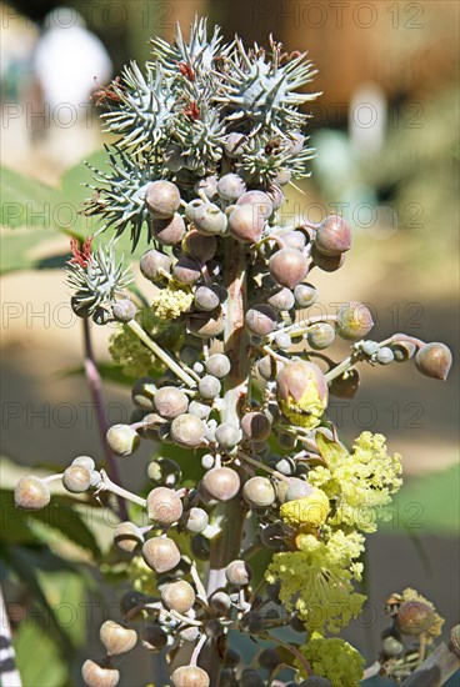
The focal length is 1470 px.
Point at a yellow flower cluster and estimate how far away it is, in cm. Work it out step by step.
Pixel: (360, 482)
Edges: (345, 523), (378, 435)
Apparent size = √((378 - 345)² + (523 - 435)²) = 94 px
Real size ≈ 2.4 cm
Depth = focal length · real size / apparent size = 1470 · 2.4 / 94 = 37.5 cm
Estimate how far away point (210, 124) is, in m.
0.367
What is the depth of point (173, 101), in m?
0.373
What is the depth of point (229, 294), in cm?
38.4
